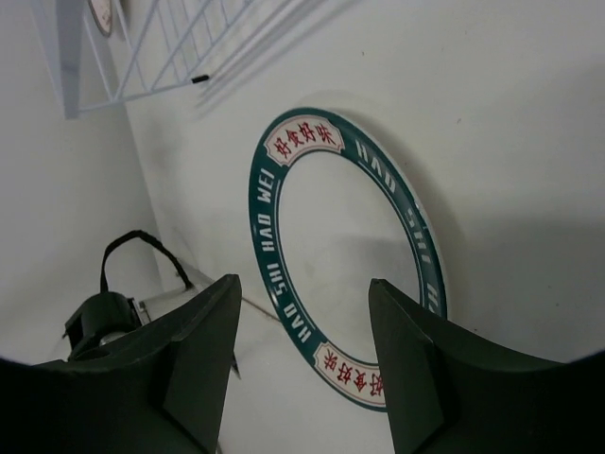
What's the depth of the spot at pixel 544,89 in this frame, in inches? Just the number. 4.4
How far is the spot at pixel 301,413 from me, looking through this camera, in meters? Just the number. 0.332
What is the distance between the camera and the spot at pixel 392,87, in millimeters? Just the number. 161
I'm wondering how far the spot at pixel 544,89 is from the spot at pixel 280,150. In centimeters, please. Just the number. 15.3
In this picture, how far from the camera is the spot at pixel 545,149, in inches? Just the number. 4.6
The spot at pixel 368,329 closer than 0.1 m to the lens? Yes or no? No
